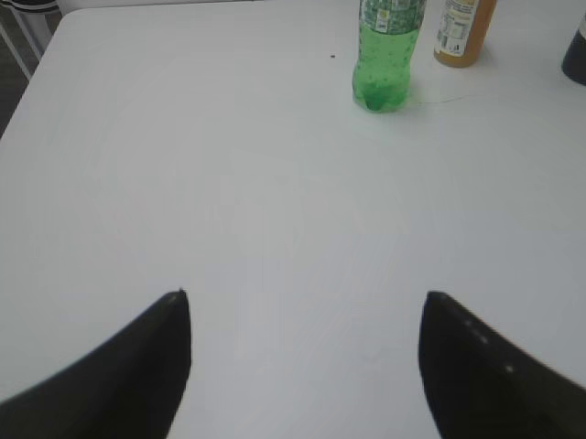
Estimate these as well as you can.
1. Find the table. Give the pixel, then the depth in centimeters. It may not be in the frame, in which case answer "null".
x=230, y=183, 43.6 cm
